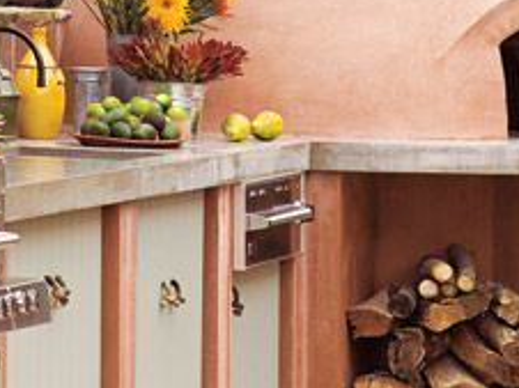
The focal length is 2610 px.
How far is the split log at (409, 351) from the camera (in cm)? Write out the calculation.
Edges: (408, 326), (408, 382)
Actual size ≈ 18.5 cm
Size in pixels = 382 - 326 = 56 px
Depth = focal length * actual size / size in pixels = 2610 * 18.5 / 56 = 862.2 cm
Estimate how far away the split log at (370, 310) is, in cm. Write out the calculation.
Edges: (380, 289), (380, 338)
Actual size ≈ 16.3 cm
Size in pixels = 338 - 289 = 49 px
Depth = focal length * actual size / size in pixels = 2610 * 16.3 / 49 = 868.2 cm
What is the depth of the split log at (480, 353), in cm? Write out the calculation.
Edges: (452, 333), (509, 385)
Actual size ≈ 25.6 cm
Size in pixels = sqrt((509 - 452)^2 + (385 - 333)^2) = 77 px
Depth = focal length * actual size / size in pixels = 2610 * 25.6 / 77 = 867.7 cm
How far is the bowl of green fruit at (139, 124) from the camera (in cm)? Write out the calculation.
Edges: (80, 124), (189, 123)
Actual size ≈ 34.0 cm
Size in pixels = sqrt((189 - 80)^2 + (124 - 123)^2) = 109 px
Depth = focal length * actual size / size in pixels = 2610 * 34.0 / 109 = 814.1 cm
